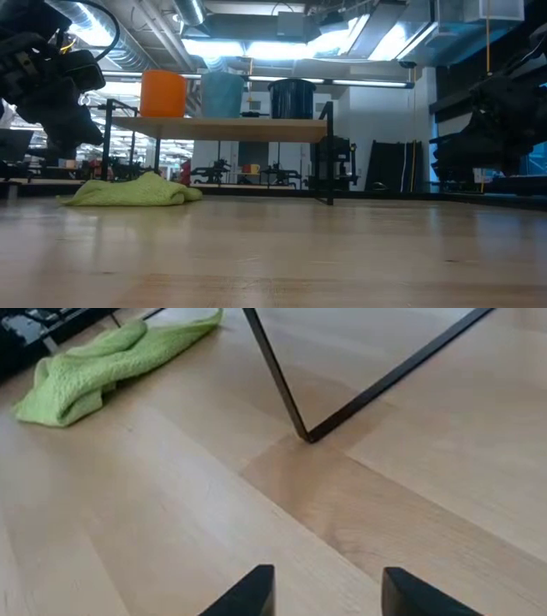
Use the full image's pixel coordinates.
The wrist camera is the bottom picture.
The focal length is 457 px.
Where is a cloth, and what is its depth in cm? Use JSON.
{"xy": [105, 367], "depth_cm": 41.9}
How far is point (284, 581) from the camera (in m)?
0.206
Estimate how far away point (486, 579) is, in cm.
17.4
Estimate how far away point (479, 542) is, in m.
0.187
